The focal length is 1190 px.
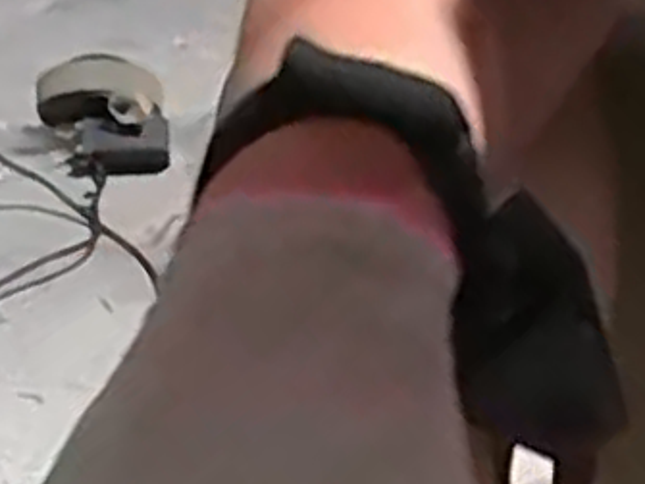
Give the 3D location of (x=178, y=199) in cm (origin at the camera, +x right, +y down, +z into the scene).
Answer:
(-16.5, -4.8, 134.5)

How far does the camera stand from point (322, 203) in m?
0.236

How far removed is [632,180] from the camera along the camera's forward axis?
0.420m

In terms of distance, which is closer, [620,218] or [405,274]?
[405,274]

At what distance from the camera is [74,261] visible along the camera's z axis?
1.203 meters

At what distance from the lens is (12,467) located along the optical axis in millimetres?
992

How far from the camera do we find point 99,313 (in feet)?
3.790

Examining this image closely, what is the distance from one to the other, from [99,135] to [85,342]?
285 millimetres

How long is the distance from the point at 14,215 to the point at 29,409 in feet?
1.040

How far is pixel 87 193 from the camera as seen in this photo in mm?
1341

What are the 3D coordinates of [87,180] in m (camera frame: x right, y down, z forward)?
(-0.272, -0.072, 1.357)

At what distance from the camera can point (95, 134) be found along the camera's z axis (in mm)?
1306

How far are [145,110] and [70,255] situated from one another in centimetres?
21.5

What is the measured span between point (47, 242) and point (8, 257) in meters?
0.050

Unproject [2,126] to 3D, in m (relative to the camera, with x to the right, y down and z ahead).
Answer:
(-0.404, -0.147, 1.469)

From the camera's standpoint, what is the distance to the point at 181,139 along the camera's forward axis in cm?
142.7

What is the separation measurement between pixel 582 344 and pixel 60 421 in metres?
0.855

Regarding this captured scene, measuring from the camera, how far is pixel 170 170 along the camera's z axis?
4.469 ft

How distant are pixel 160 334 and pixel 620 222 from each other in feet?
0.768
